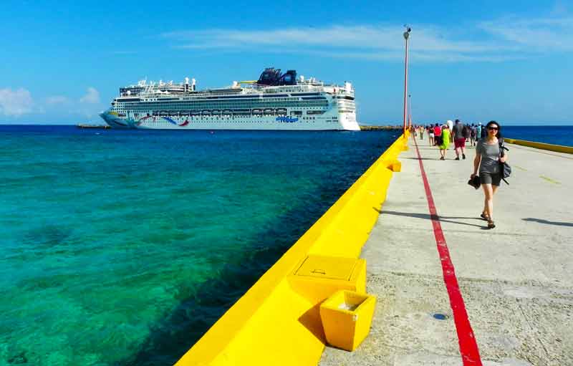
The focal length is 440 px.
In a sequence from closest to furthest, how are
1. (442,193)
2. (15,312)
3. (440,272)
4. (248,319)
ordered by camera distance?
(248,319) → (440,272) → (15,312) → (442,193)

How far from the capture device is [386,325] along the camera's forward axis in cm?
336

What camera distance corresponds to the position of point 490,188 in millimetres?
6254

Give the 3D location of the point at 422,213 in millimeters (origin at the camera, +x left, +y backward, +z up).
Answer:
(-2271, -7250, -513)

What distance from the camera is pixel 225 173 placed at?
20406 mm

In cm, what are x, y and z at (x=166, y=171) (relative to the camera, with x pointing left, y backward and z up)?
(594, -2156, 57)

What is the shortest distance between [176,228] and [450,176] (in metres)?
7.54

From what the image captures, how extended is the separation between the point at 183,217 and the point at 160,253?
3.08m

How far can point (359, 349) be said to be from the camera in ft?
9.95

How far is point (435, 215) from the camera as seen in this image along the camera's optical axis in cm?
712

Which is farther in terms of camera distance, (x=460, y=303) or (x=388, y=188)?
(x=388, y=188)

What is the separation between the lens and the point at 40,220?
1074 centimetres

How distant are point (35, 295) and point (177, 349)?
109 inches

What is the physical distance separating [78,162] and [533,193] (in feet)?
85.2

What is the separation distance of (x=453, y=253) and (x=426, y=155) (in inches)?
640

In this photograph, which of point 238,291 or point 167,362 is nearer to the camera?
point 167,362

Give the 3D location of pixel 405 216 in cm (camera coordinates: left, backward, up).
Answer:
(-194, -708, -55)

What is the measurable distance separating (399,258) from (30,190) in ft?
49.5

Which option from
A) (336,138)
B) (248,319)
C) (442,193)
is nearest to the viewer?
(248,319)

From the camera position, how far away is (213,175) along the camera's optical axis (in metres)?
19.8

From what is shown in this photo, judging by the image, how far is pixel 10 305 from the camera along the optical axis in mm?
5512

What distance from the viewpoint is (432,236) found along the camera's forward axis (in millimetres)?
5840

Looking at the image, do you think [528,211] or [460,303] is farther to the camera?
[528,211]
